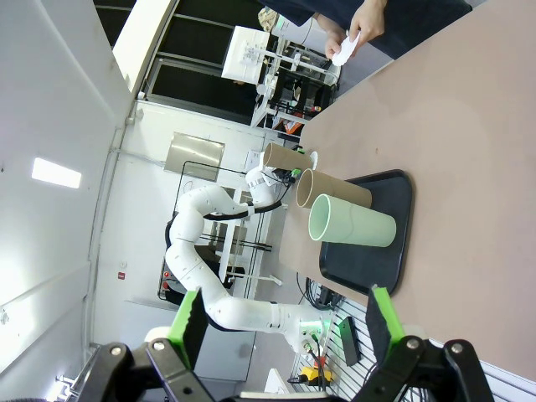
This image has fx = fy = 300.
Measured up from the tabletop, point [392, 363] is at 327 mm.
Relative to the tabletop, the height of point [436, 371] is 307 mm.
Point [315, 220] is 156 mm above the tabletop.
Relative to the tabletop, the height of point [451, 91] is 0 mm.
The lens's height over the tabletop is 395 mm.
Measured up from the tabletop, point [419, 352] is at 315 mm.
